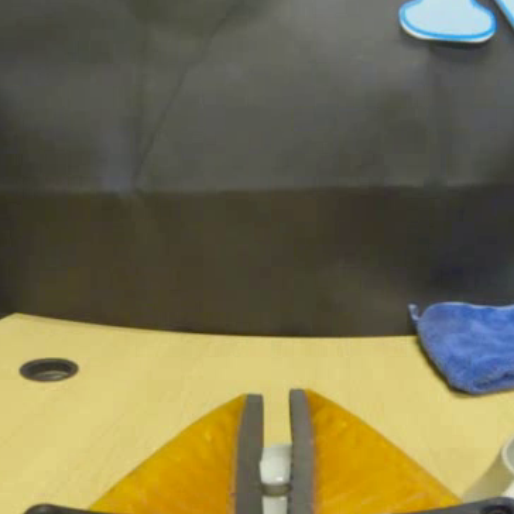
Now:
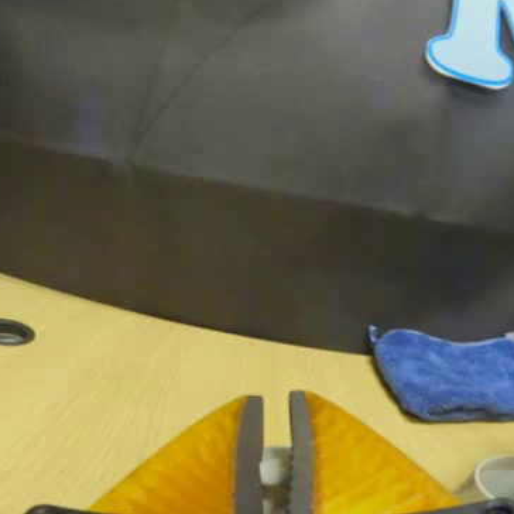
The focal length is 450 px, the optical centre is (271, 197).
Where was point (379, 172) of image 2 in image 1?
[382, 151]
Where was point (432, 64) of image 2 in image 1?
[410, 30]
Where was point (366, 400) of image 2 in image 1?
[407, 381]
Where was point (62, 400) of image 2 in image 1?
[106, 423]
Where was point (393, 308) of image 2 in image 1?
[430, 282]
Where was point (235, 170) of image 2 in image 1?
[238, 175]
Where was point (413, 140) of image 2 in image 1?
[408, 112]
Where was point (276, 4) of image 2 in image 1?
[242, 7]
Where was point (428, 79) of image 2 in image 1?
[410, 47]
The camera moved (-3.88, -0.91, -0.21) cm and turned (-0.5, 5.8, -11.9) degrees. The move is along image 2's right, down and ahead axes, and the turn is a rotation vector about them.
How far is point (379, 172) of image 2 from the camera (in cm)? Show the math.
Match in image 1: (382, 151)
Lens distortion: too large to triangulate
Estimated depth ≈ 50.2 cm
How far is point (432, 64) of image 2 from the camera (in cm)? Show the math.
Match in image 1: (410, 30)
Lens distortion: too large to triangulate
Estimated depth ≈ 50.2 cm
